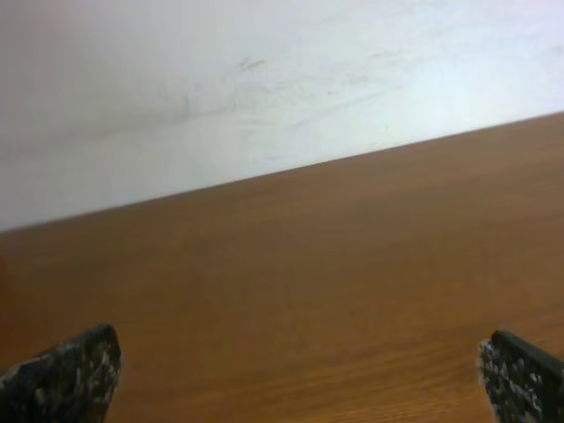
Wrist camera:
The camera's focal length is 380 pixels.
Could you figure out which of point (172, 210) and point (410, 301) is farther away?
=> point (172, 210)
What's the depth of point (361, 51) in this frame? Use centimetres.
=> 54.3 centimetres
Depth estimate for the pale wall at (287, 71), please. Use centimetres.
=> 55.9 centimetres
